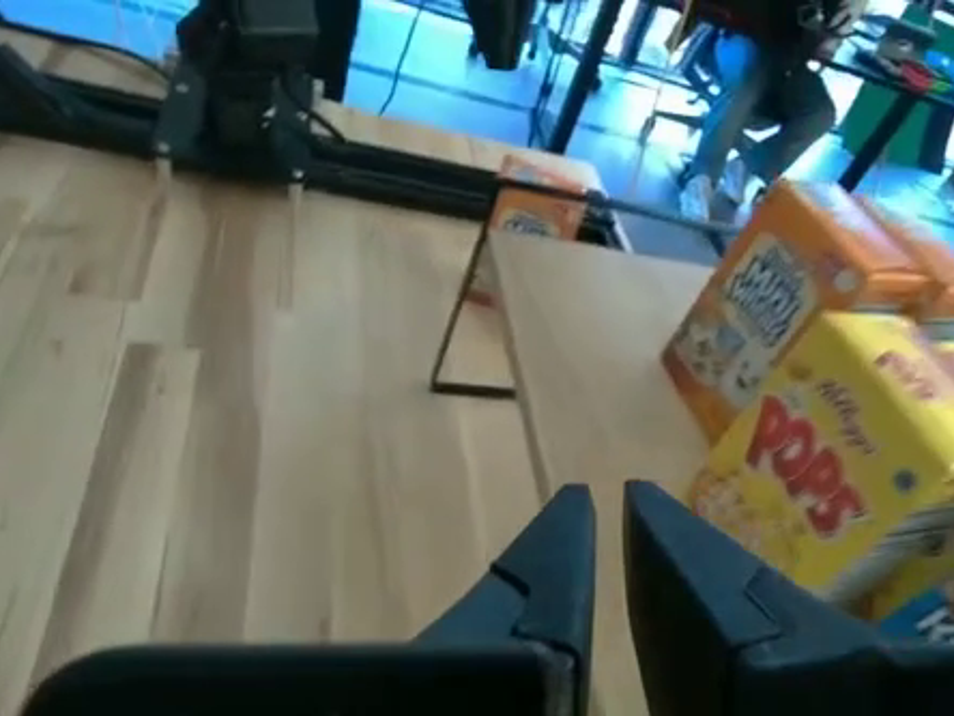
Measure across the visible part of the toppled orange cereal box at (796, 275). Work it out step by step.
Physical size ~ 12.8 cm
Opposite edges: (666, 366), (875, 222)
Size in pixels = sqrt((875 - 666)**2 + (366 - 222)**2) = 254 px
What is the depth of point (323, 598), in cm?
38.7
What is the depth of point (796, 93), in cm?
301.0
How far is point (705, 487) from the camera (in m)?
0.300
